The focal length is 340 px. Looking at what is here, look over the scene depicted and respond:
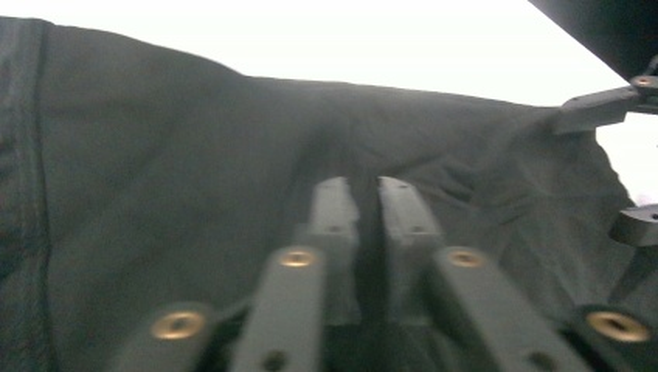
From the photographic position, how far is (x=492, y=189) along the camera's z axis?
19.9 centimetres

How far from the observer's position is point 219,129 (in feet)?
0.522

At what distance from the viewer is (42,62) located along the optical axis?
130 mm

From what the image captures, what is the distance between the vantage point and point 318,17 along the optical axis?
22.8cm

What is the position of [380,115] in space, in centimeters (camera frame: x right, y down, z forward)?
(3.0, -4.1, 19.5)

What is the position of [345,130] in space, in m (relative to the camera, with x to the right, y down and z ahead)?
(0.009, -0.030, 0.183)

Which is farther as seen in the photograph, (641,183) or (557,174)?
(641,183)

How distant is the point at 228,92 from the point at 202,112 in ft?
0.059

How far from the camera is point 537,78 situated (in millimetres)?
295

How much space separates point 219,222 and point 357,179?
0.071 meters

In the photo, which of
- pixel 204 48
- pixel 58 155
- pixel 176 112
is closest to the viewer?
pixel 58 155

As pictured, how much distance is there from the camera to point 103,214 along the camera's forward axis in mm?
112

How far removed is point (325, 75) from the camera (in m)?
0.205

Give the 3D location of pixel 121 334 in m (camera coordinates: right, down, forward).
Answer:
(-0.060, 0.043, 0.096)

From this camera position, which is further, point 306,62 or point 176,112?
point 306,62

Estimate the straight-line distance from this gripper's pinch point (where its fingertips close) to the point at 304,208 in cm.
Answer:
4.8

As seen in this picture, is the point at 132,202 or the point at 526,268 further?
the point at 526,268

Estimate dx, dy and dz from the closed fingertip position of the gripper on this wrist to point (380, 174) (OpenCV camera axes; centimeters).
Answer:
(1.8, -1.4, 6.4)

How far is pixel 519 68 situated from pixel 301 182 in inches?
9.52

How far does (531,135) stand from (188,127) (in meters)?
0.210

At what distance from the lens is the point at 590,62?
1.152ft

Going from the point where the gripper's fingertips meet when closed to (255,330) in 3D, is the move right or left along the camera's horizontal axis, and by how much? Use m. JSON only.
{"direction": "left", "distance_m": 0.021}

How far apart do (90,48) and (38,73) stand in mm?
26

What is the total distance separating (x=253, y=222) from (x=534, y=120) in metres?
0.198

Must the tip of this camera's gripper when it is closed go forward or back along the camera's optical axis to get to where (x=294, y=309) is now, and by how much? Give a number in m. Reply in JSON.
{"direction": "back", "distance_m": 0.056}

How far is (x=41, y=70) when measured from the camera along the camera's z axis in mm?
127

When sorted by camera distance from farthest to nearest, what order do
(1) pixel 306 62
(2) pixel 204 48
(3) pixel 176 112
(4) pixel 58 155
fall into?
(1) pixel 306 62
(2) pixel 204 48
(3) pixel 176 112
(4) pixel 58 155
